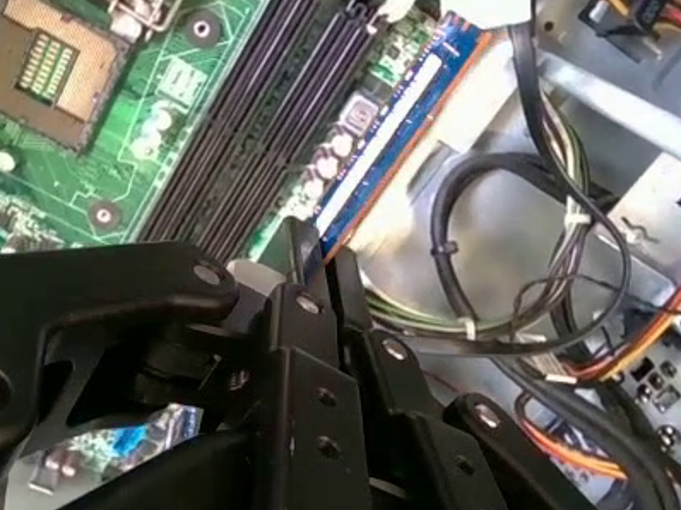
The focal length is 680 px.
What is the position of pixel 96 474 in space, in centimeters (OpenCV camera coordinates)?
(-11.2, 10.1, 29.7)

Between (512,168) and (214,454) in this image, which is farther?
(512,168)

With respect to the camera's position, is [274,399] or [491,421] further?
[491,421]

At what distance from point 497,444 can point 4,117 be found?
194 millimetres

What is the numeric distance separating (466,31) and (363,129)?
0.149 ft

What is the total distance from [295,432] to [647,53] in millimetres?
218

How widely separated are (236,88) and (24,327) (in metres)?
0.160

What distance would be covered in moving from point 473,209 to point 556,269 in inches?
2.17

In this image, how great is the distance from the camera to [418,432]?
97 millimetres

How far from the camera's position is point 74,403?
0.301 feet

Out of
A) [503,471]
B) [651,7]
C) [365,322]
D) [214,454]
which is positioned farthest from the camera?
[651,7]

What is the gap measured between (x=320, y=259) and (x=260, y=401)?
0.187 ft

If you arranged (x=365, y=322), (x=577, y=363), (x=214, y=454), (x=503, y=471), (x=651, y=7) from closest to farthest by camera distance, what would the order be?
1. (x=214, y=454)
2. (x=503, y=471)
3. (x=365, y=322)
4. (x=651, y=7)
5. (x=577, y=363)

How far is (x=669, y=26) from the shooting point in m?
0.224

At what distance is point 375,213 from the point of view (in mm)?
269

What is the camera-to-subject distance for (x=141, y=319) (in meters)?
0.095

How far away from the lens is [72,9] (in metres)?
0.209

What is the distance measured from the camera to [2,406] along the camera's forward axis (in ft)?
0.218

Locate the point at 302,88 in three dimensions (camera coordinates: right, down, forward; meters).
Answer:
(-0.013, -0.055, 0.226)

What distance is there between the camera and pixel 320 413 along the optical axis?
0.285 feet

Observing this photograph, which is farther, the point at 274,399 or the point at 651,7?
the point at 651,7

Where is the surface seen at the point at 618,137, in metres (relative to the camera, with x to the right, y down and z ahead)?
(0.094, -0.039, 0.239)

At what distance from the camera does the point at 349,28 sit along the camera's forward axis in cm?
21.8
